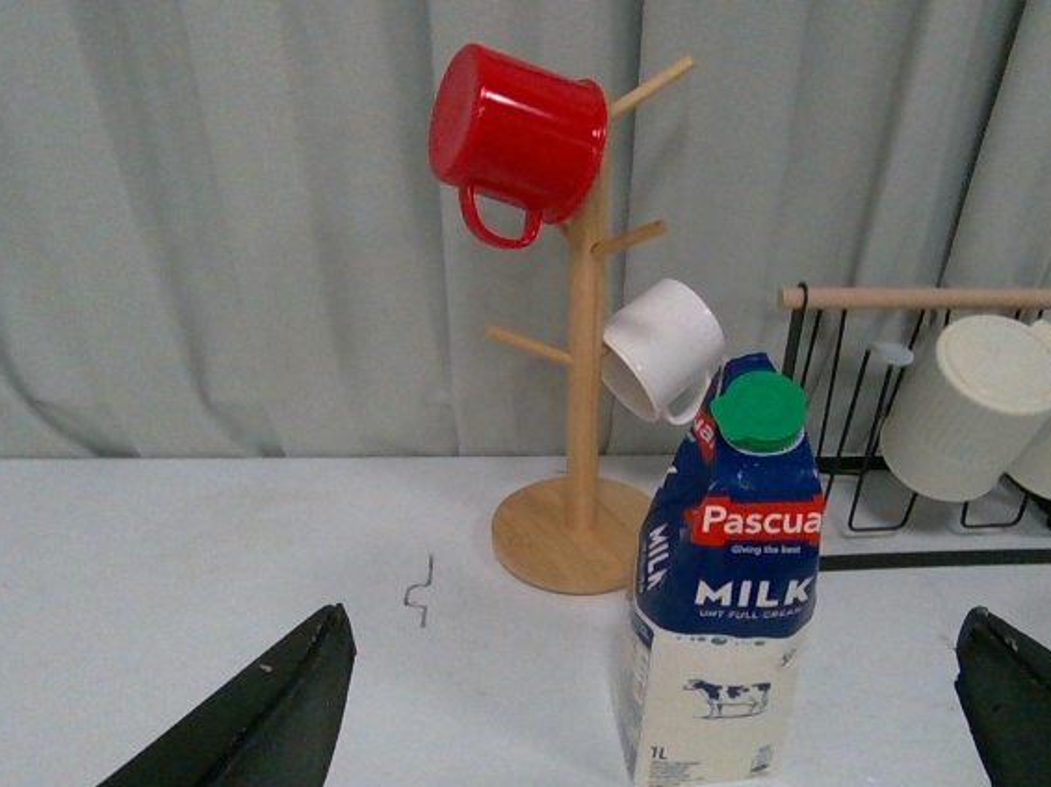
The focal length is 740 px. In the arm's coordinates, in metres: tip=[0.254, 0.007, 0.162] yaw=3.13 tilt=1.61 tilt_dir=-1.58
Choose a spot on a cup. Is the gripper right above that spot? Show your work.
Cup: at (519, 130)
Where the gripper would land: below the image
Error right in the image ≈ -0.034 m
Error up in the image ≈ 0.296 m
Image right, in the arm's axes = (cos(yaw), sin(yaw)) = (cos(3.13), sin(3.13)) = (-1.000, 0.012)
Image up, in the arm's axes = (-sin(yaw), cos(yaw)) = (-0.012, -1.000)
Move = error right × image right + error up × image up = -0.034 × (-1.000, 0.012) + 0.296 × (-0.012, -1.000) = (0.030, -0.296) m
Target = tip + move = (0.254, 0.007) + (0.030, -0.296) = (0.284, -0.289) m
Length of the move = √(0.030² + (-0.296)²) = 0.298 m
Lined up (within 0.02 m)? 0.298 ≥ 0.02, so no
